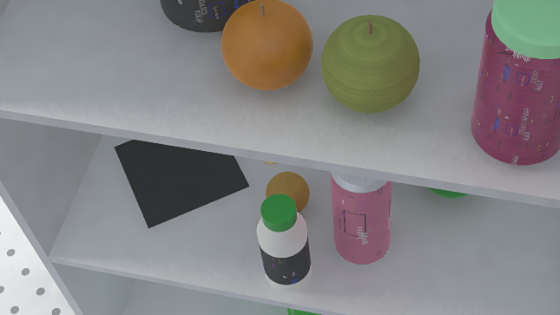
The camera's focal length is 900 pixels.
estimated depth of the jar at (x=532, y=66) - 516 mm
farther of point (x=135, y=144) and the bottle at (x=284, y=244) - point (x=135, y=144)
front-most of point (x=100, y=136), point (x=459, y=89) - point (x=459, y=89)
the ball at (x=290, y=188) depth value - 847 mm
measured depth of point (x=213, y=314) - 1090 mm
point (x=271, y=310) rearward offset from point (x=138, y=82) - 416 mm
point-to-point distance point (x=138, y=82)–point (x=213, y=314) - 487 mm
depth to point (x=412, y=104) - 639 mm
